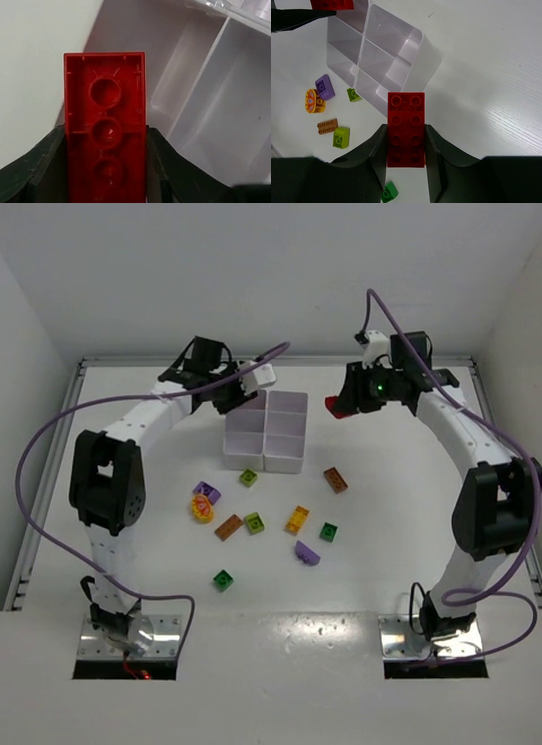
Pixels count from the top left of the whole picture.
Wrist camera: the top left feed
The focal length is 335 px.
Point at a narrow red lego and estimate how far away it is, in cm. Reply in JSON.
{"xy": [104, 112], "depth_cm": 13.3}
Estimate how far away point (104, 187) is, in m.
0.132
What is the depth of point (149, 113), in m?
0.278
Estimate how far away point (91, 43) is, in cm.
14.9
